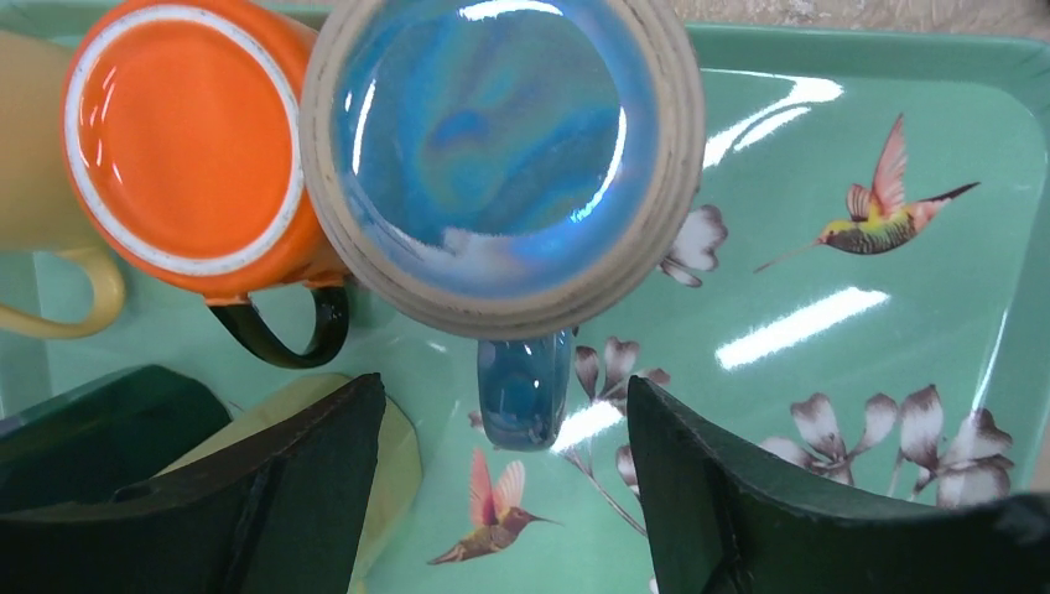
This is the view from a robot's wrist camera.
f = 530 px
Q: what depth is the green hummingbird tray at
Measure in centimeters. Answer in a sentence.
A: The depth is 20.9 centimeters.
